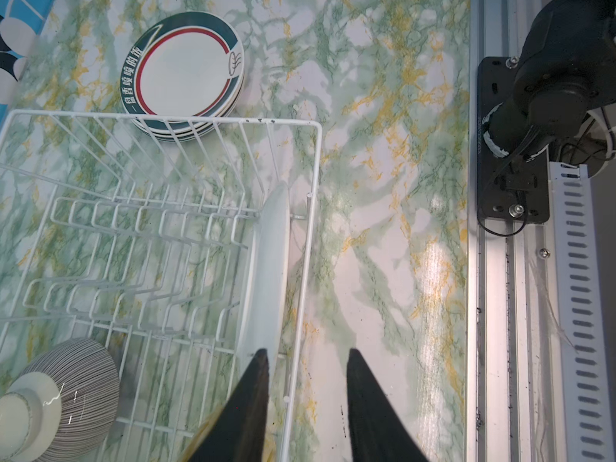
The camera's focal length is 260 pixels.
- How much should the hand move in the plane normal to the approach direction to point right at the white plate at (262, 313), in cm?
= left: 2.4, down: 3.2
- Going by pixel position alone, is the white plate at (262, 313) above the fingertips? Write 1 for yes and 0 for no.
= 1
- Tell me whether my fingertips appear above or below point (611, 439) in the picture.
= above
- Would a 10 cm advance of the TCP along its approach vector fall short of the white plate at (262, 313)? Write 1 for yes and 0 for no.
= 0
